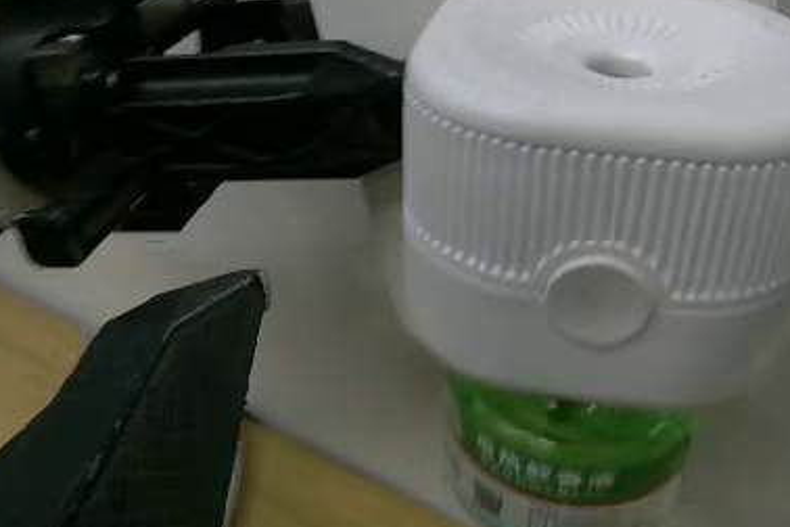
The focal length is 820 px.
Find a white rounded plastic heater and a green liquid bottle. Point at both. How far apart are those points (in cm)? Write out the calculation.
White rounded plastic heater: at (617, 153), depth ≈ 9.3 cm
Green liquid bottle: at (561, 477), depth ≈ 14.7 cm
Offset in the image plane ≈ 5.4 cm
Depth offset = 14.7 - 9.3 = 5.4 cm
Distance = √(offset in the image plane² + depth offset²) = √(5.4² + 5.4²) = 7.6 cm
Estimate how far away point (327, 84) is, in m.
0.155
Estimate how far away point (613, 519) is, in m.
0.153
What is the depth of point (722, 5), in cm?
12.9
